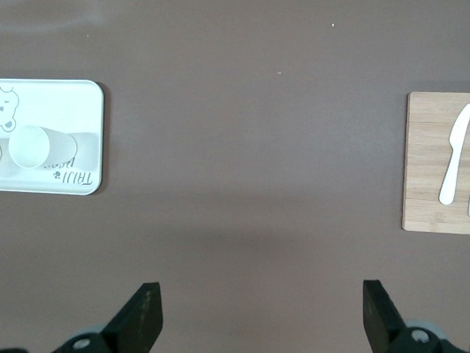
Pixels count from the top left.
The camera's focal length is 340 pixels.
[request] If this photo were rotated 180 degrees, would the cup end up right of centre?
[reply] yes
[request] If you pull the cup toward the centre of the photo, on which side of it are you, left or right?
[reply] right
